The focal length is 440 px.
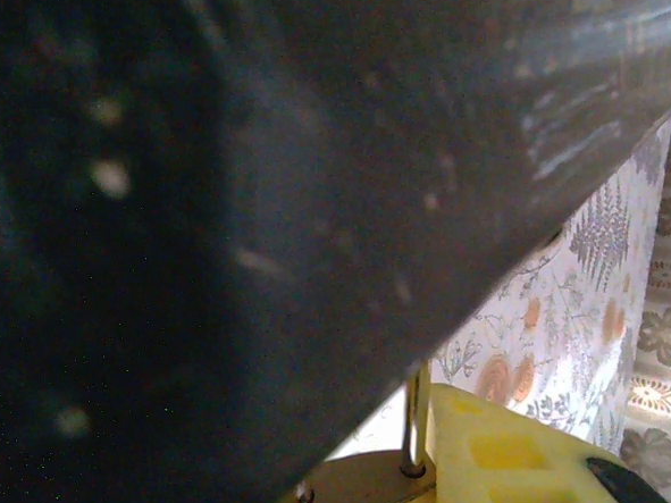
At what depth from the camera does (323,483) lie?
7.9cm

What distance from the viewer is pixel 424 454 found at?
7.7 cm

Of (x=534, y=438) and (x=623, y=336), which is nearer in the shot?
(x=534, y=438)

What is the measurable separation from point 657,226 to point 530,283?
40.2cm

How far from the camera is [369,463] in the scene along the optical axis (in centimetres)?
8.3

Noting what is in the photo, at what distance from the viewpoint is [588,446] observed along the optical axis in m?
0.065

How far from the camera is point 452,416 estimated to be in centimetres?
7.5

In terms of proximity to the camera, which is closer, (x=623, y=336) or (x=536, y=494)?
(x=536, y=494)

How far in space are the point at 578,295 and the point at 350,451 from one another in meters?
0.234

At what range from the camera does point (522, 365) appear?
9.94 inches

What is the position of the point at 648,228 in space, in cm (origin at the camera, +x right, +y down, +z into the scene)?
(33.1, -2.4, 45.1)

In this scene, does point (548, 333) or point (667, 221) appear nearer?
point (548, 333)

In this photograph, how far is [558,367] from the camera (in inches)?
11.65

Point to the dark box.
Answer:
(211, 202)

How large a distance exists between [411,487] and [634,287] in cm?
45.9

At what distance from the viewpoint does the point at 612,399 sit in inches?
16.56

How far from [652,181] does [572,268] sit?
0.773 ft

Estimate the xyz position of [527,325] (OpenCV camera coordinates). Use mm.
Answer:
(111, 43, 252)
